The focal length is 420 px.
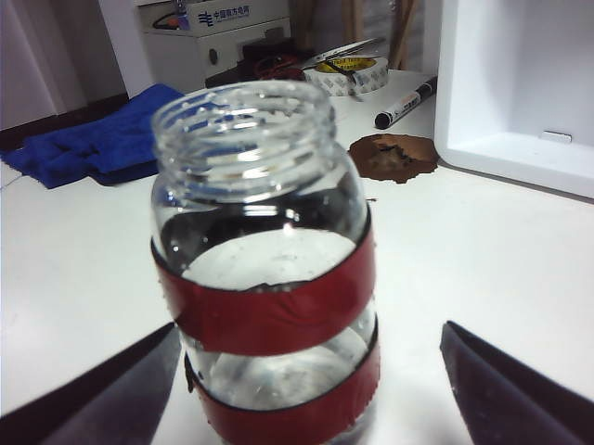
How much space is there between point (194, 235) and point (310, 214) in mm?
29

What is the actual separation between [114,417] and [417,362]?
14.5cm

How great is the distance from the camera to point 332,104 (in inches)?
20.89

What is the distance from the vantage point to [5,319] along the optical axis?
250 millimetres

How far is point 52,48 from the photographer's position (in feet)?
11.590

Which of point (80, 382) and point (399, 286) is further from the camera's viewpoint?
point (399, 286)

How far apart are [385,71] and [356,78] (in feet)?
0.180

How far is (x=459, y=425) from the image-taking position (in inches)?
6.54

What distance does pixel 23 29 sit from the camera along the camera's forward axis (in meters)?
3.346

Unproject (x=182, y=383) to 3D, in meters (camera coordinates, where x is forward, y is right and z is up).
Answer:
(0.195, -0.055, -0.075)

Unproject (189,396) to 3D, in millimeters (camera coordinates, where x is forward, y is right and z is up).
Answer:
(190, -50, -78)

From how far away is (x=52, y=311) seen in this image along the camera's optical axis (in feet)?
0.824

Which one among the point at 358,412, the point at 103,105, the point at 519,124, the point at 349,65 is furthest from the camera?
the point at 103,105

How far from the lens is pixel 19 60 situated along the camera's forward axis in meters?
3.411

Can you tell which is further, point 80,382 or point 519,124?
point 519,124

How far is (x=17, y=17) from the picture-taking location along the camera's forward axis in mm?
3284

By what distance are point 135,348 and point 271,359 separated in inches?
1.41

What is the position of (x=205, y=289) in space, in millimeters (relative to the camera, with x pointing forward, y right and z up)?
(101, -23, -16)

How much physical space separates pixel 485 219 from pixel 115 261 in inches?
9.80

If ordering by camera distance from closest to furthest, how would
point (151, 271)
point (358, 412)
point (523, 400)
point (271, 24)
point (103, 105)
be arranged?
point (523, 400), point (358, 412), point (151, 271), point (271, 24), point (103, 105)

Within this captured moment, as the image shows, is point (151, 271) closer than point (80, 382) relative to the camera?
No

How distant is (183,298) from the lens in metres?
0.108

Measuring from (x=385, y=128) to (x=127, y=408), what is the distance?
401 mm
